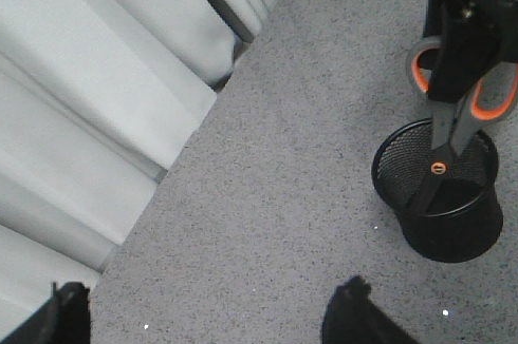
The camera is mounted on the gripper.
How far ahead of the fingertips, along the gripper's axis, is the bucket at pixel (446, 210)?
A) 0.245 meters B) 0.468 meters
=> A
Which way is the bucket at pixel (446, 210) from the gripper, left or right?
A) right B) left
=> A
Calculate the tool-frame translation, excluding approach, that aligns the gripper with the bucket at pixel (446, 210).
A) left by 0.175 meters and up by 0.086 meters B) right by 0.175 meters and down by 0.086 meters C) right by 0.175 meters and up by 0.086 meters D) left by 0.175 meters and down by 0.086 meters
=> B
